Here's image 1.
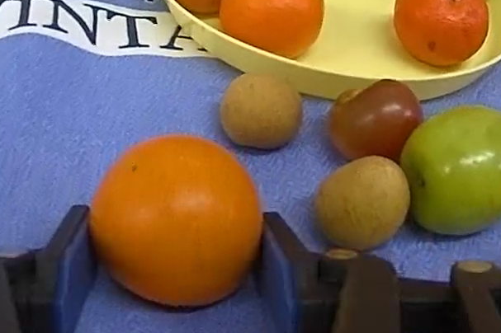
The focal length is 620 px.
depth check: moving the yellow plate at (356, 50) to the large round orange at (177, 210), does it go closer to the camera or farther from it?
Closer.
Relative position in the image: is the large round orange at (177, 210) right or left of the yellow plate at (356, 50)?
Left.
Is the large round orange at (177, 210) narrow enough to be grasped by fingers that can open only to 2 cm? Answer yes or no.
No.
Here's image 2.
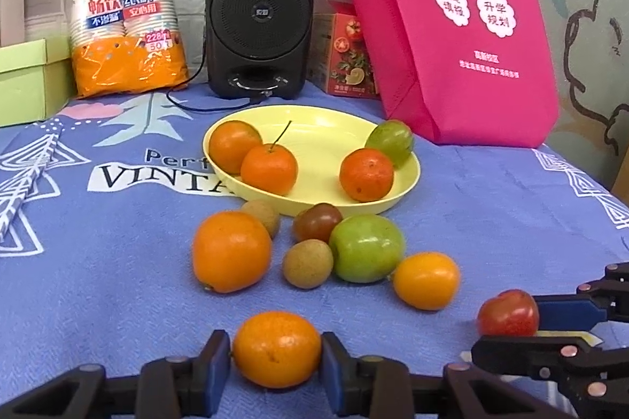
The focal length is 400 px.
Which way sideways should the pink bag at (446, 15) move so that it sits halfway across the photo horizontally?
Left.
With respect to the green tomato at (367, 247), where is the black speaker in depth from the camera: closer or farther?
Farther.
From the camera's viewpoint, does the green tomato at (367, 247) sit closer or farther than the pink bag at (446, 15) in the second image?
Closer.
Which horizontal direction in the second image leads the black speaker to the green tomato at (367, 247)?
Right.
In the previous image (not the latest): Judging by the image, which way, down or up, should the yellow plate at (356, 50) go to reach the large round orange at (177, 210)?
Down.
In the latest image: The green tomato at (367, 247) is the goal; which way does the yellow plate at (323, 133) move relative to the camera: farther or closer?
Closer.
